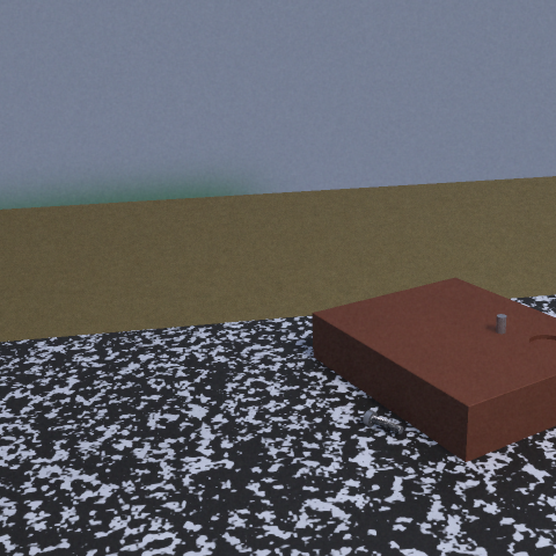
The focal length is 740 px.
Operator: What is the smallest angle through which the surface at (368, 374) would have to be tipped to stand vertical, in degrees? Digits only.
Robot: 0
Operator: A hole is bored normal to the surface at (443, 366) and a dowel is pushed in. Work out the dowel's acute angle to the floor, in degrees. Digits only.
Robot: 90
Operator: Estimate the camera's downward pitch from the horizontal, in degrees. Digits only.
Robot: 19
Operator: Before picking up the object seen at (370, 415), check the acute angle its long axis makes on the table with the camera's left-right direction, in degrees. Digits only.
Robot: 43
